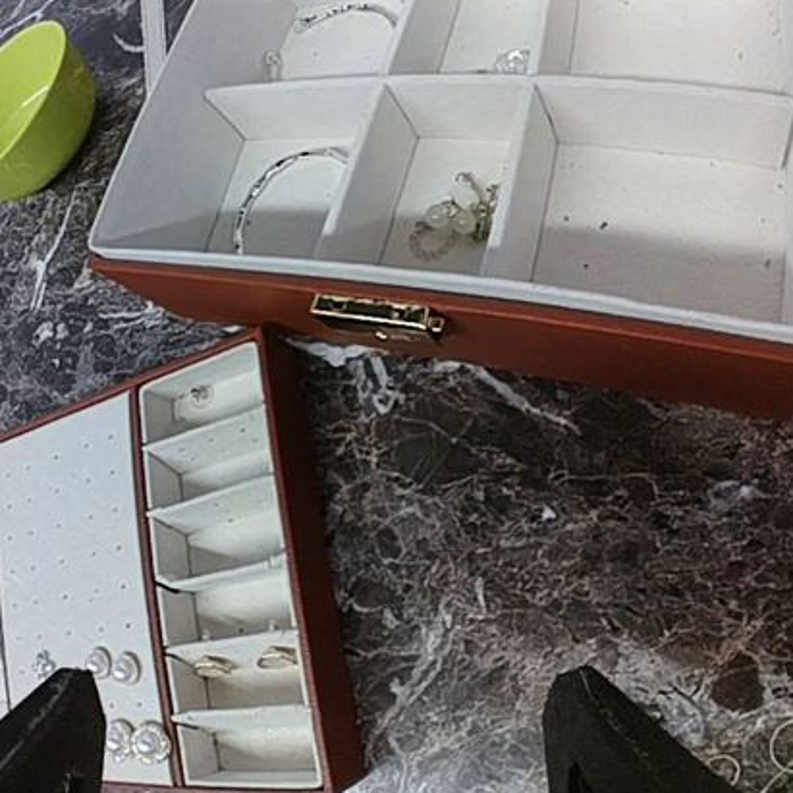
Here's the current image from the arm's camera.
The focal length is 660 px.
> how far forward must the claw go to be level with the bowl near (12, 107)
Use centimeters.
34.4 centimeters
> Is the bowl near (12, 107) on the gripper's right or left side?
left
